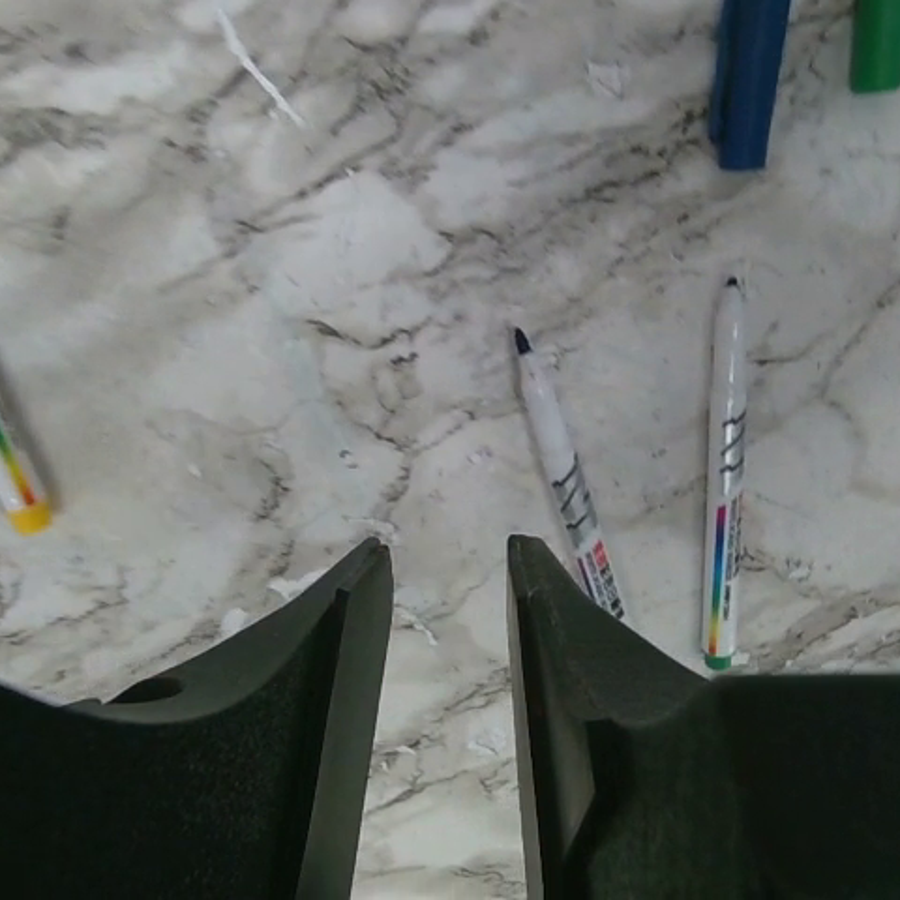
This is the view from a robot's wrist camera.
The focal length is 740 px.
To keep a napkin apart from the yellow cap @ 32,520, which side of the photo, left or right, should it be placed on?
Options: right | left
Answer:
right
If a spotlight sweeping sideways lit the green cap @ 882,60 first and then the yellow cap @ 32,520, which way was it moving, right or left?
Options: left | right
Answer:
left
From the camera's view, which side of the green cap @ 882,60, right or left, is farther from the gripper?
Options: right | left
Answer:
right
